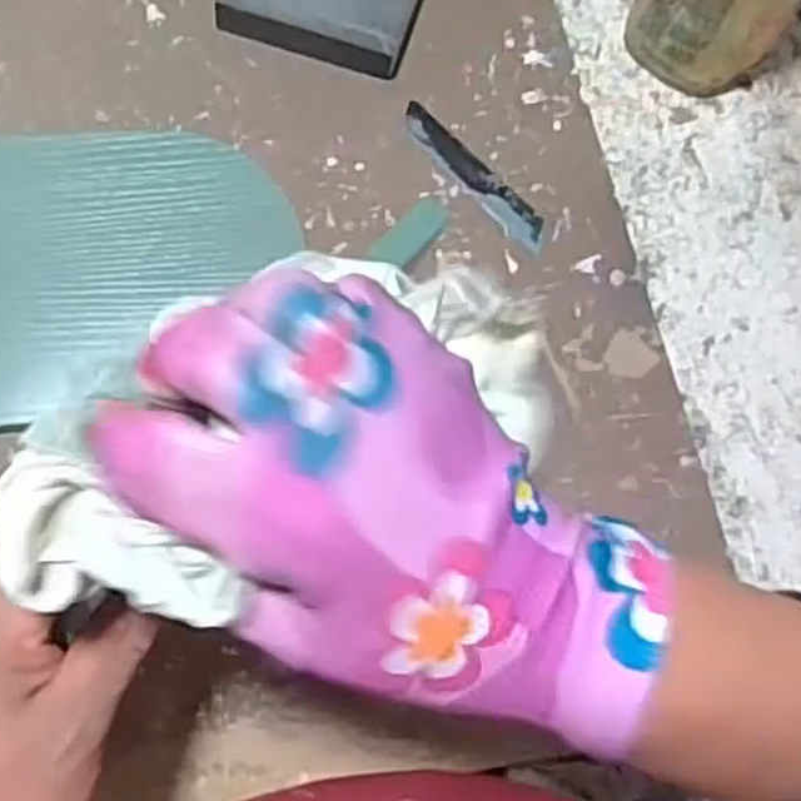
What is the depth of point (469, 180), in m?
0.493
